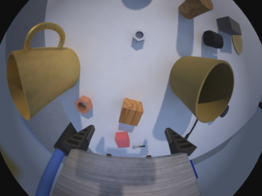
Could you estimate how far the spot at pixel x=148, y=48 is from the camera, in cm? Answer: Roughly 12.5cm from the viewpoint.
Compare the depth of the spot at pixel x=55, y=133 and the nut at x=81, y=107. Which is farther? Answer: It's the spot at pixel x=55, y=133.
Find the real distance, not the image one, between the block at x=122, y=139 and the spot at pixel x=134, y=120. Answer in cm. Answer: They're about 7.4cm apart.
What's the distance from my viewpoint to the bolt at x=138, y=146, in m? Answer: 0.224m or so.
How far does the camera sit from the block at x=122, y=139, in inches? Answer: I'd say 7.3in.
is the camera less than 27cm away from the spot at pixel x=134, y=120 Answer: yes
